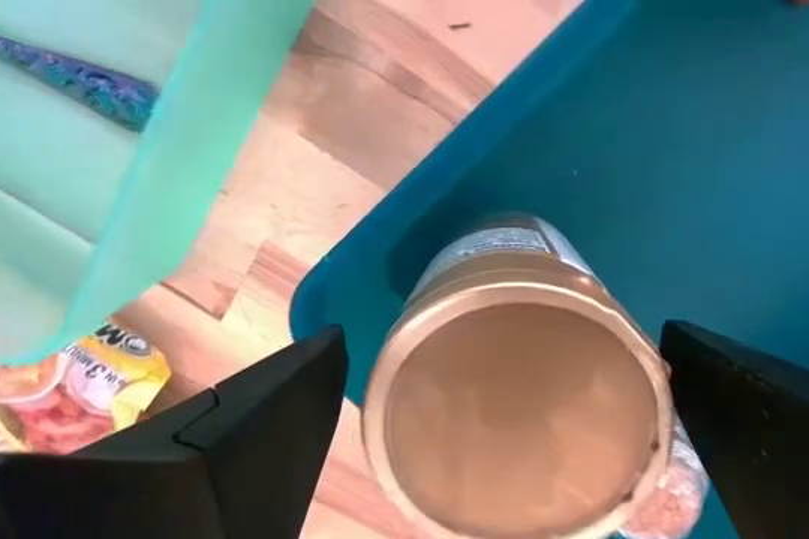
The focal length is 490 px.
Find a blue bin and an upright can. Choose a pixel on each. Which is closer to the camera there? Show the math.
Blue bin: pixel (773, 165), depth ≈ 18.4 cm
Upright can: pixel (510, 404), depth ≈ 8.9 cm
Depths: 8.9 < 18.4
Closer to the camera: upright can
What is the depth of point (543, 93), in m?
0.180
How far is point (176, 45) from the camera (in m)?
0.183
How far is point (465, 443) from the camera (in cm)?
9.1
